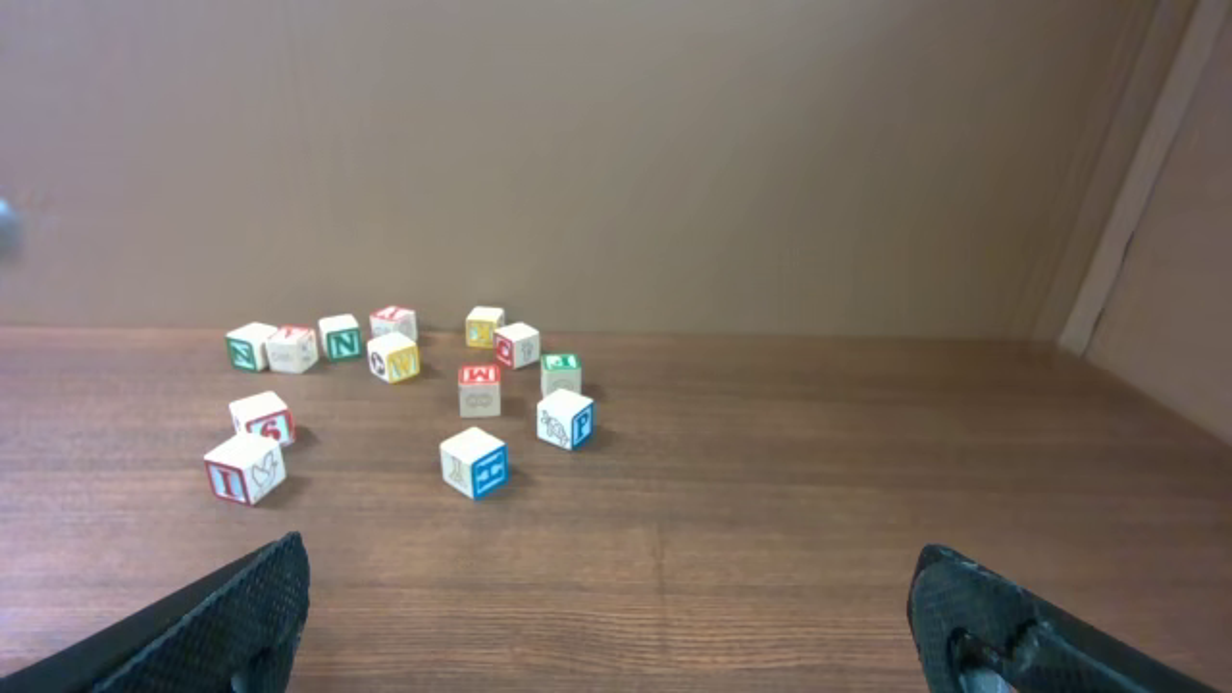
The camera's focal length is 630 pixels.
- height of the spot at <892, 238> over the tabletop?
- ~106 mm.
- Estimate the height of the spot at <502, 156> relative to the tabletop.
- ~171 mm.
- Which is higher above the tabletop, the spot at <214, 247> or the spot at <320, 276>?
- The spot at <214, 247>.
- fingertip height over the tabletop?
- ~190 mm.
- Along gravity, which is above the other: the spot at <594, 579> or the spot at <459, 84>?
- The spot at <459, 84>.
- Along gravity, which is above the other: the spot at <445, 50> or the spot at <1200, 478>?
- The spot at <445, 50>.
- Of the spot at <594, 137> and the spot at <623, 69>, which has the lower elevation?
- The spot at <594, 137>.
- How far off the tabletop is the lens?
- ~262 mm.
